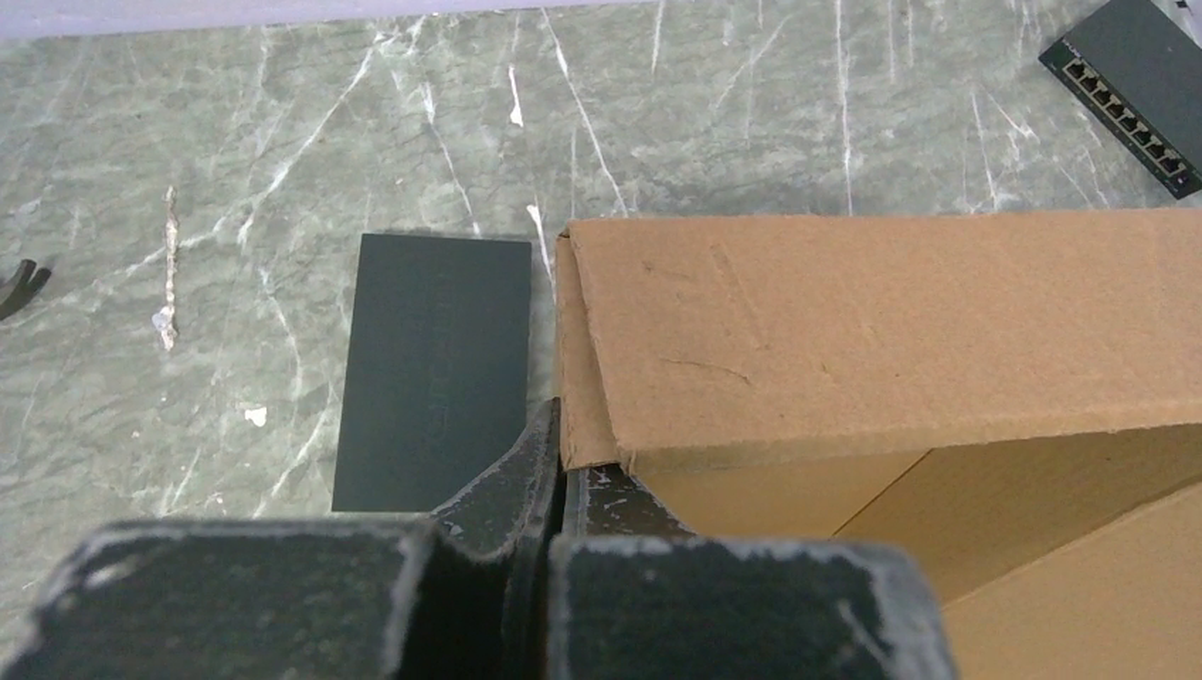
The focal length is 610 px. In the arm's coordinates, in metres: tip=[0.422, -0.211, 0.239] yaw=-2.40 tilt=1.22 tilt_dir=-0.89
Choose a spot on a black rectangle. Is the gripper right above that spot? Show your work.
Black rectangle: pixel (440, 325)
Spot straight below the gripper: (574, 415)
Error right in the picture ≈ -0.056 m
Error up in the picture ≈ 0.090 m
Picture right, in the arm's axes = (cos(yaw), sin(yaw)) = (cos(-2.40), sin(-2.40)) = (-0.737, -0.675)
Picture up, in the arm's axes = (-sin(yaw), cos(yaw)) = (0.675, -0.737)
Move = error right * picture right + error up * picture up = -0.056 * (-0.737, -0.675) + 0.090 * (0.675, -0.737) = (0.102, -0.029) m
Goal = tip + move = (0.422, -0.211) + (0.102, -0.029) = (0.524, -0.240) m
Distance to move = sqrt(0.102^2 + (-0.029)^2) = 0.106 m
Lined up (within 0.02 m)? 0.106 >= 0.02, so no
